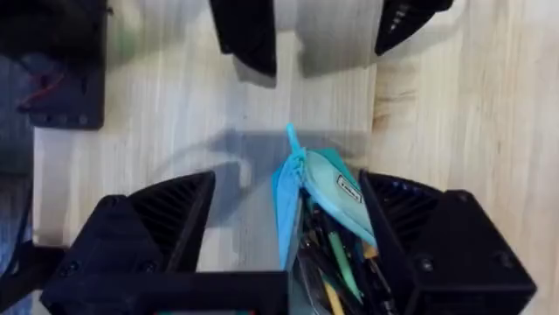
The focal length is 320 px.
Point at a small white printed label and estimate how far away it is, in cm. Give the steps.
Position in the image: (342, 182)
Edges: (338, 178), (361, 201)
Apparent size = sqrt((361 - 338)^2 + (201 - 178)^2) = 33 px
Actual size: about 3.1 cm
Distance = focal length * actual size / apparent size = 320 * 3.1 / 33 = 30.1 cm
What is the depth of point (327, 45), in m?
0.343
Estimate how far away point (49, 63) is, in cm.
32.3
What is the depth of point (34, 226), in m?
0.345
